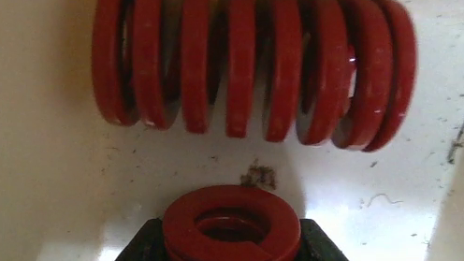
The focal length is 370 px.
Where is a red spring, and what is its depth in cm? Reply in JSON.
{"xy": [331, 49], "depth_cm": 5.9}
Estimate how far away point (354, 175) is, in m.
0.096
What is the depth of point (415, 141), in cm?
9.4
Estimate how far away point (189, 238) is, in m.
0.076
